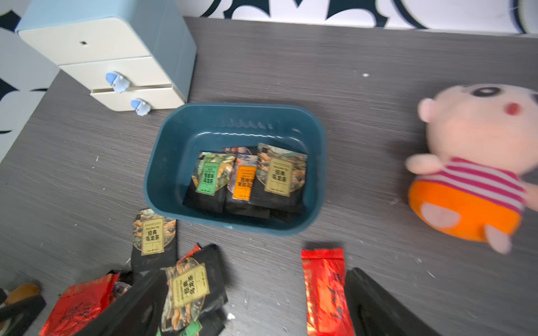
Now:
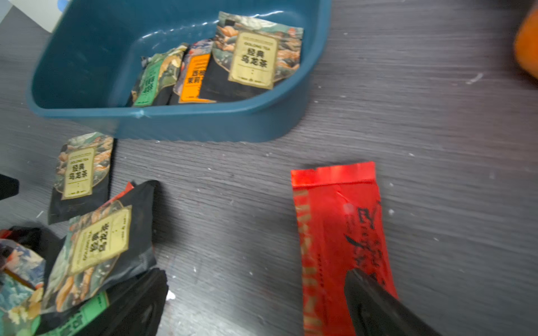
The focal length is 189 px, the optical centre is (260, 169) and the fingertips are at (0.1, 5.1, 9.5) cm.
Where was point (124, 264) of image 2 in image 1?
[211, 302]
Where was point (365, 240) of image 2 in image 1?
[337, 290]
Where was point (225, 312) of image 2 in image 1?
[265, 325]
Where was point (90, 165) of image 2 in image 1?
[161, 231]
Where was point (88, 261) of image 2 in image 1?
[185, 300]
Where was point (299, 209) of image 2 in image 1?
[305, 271]
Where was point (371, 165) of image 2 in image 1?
[341, 250]
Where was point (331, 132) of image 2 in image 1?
[321, 223]
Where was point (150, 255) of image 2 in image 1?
[225, 296]
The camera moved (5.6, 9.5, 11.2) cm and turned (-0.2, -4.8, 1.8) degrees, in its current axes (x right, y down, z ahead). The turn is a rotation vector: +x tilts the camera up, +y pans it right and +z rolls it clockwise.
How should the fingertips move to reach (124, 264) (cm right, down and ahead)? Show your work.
Match in image 1: (211, 302)
Lens distortion: small
Without the rotation = (211, 302) rotated by (0.2, 4.8, -1.8) degrees = (232, 300)
Disparity in x = 232 - 124 = 108 px
Pixels from centre = 232 - 260 = -28 px
Depth = (focal length × move right - pixels from centre × move ahead) / disparity = (189 × 5.6 - (-28) × 11.2) / 108 = (1058.4 - (-313.6)) / 108 = 1372 / 108 = 12.7 cm
Right of the camera ≈ -9.2 cm
Down from the camera ≈ 6.0 cm
From the fingertips = (right, down, depth) - fingertips = (-9.2, 6.0, 12.7) - (0.1, 5.1, 9.5) = (-9.3, 0.9, 3.2) cm
Between the fingers? no
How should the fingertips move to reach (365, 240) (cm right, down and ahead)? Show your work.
Match in image 1: (337, 290)
Lens distortion: small, but non-square pixels can throw off triangulation
Estimated depth ≈ 11.0 cm
Right of the camera ≈ 6.1 cm
Down from the camera ≈ 3.9 cm
From the fingertips = (right, down, depth) - fingertips = (6.1, 3.9, 11.0) - (0.1, 5.1, 9.5) = (6.0, -1.2, 1.5) cm
Between the fingers? no
